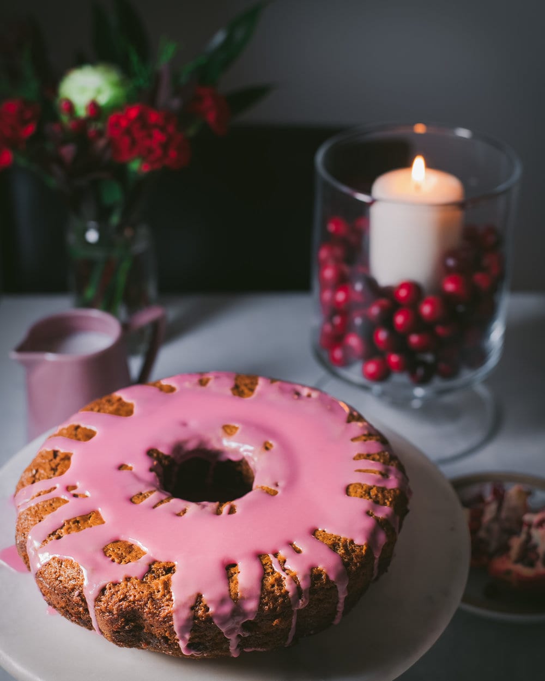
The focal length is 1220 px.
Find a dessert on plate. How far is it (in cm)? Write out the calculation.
Pixel: (211, 514)
Edges: (18, 528), (407, 498)
Span in pixels = sqrt((407 - 18)^2 + (528 - 498)^2) = 390 px
Physical span: about 24.1 cm
Distance = focal length * physical span / span in pixels = 1220 * 24.1 / 390 = 75.4 cm
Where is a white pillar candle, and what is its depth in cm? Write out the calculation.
Pixel: (414, 224)
Edges: (398, 283), (421, 156)
Span in pixels = sqrt((421 - 398)^2 + (283 - 156)^2) = 129 px
Physical span: about 9.9 cm
Distance = focal length * physical span / span in pixels = 1220 * 9.9 / 129 = 93.6 cm
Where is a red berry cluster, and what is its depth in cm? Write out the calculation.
Pixel: (406, 308)
Edges: (322, 308), (495, 308)
Span in pixels = 495 - 322 = 173 px
Physical span: about 13.7 cm
Distance = focal length * physical span / span in pixels = 1220 * 13.7 / 173 = 96.6 cm
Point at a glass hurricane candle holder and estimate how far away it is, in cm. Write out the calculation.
Pixel: (414, 270)
Edges: (403, 126), (436, 458)
Span in pixels = sqrt((436 - 403)^2 + (458 - 126)^2) = 334 px
Physical span: about 26.5 cm
Distance = focal length * physical span / span in pixels = 1220 * 26.5 / 334 = 96.8 cm
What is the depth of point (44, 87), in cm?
106.5
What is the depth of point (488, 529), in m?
0.872
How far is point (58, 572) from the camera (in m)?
0.728
